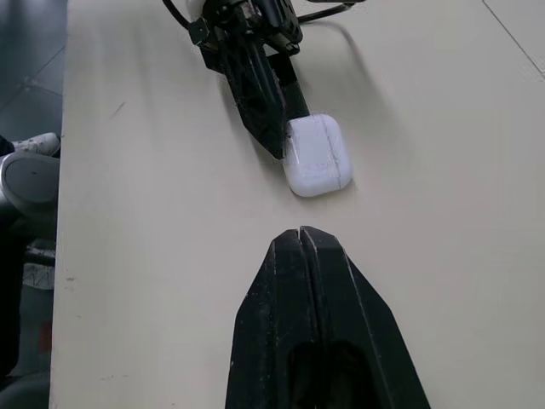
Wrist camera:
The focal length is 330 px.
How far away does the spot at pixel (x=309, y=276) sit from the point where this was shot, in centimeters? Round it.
Around 7cm.
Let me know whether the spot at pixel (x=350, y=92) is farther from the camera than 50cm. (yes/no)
no
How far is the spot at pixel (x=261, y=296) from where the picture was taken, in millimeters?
Around 68mm.
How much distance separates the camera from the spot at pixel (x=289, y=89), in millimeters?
About 244mm from the camera.
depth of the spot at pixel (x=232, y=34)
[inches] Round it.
Approximately 8in.
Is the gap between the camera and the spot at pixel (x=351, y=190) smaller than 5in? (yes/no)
no
